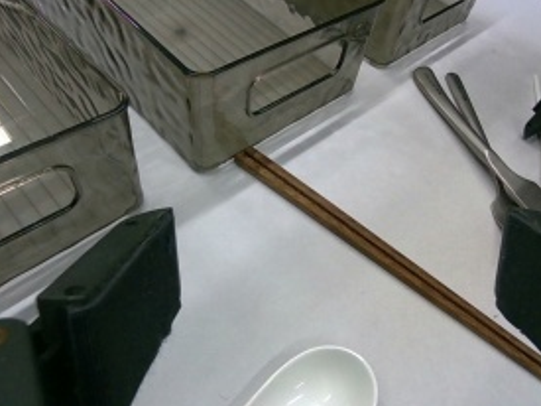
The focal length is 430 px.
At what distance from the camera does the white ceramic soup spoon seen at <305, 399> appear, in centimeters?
19.8

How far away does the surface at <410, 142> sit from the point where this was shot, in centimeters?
30.8

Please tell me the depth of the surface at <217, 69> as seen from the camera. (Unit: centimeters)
21.3

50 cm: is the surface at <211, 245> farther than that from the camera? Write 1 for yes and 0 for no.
0

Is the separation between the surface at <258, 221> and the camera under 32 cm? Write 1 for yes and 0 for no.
1

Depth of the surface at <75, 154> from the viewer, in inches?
7.5

